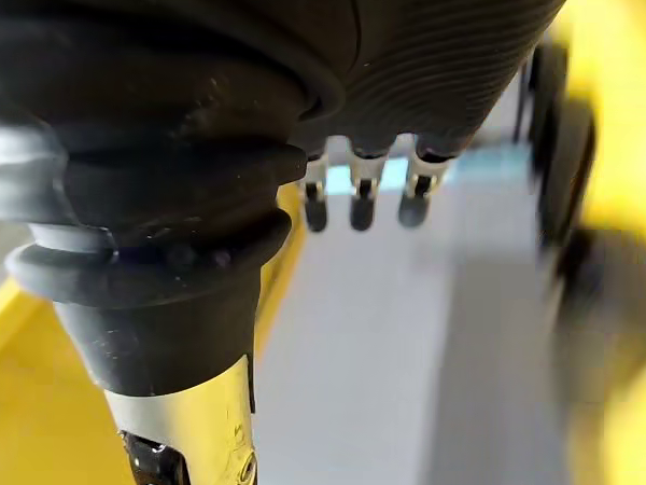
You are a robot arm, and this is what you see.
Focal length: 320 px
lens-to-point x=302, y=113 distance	7.4 centimeters
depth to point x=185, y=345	7.1 centimeters
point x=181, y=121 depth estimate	5.0 centimeters
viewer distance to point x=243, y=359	8.5 centimeters
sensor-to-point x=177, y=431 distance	7.6 centimeters
